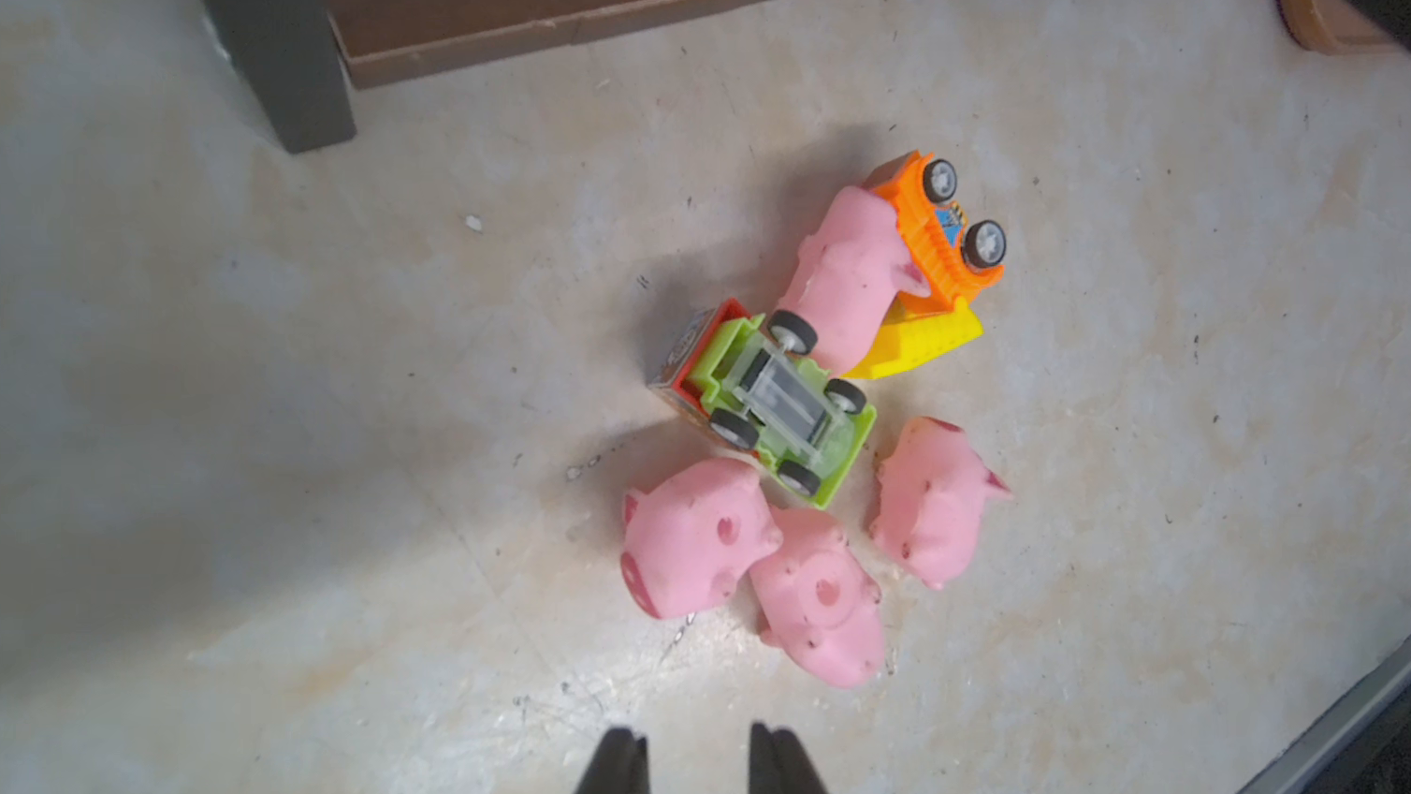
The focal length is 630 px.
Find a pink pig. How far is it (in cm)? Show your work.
Pixel: (937, 483)
Edges: (895, 561), (968, 444)
Span in pixels = sqrt((968 - 895)^2 + (561 - 444)^2) = 138 px
Actual span: about 3.9 cm
Depth = focal length * actual span / span in pixels = 630 * 3.9 / 138 = 17.8 cm
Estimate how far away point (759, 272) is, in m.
0.185
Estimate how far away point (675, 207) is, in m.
0.174
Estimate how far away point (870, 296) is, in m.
0.163
